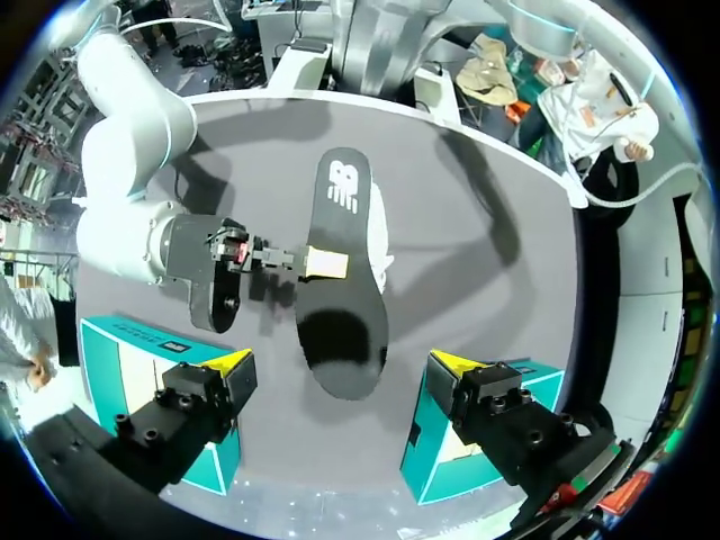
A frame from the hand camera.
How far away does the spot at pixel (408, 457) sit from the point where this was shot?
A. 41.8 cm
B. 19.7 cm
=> A. 41.8 cm
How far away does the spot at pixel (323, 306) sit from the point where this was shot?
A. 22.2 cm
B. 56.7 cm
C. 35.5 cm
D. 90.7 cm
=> A. 22.2 cm
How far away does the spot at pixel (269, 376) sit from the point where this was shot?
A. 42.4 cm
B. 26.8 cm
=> A. 42.4 cm
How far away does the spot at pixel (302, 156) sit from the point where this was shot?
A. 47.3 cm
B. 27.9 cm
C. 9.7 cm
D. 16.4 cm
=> A. 47.3 cm
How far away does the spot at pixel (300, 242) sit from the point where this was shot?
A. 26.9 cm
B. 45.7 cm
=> B. 45.7 cm
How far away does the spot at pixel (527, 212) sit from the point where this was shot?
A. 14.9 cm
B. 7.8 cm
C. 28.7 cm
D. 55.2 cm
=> D. 55.2 cm
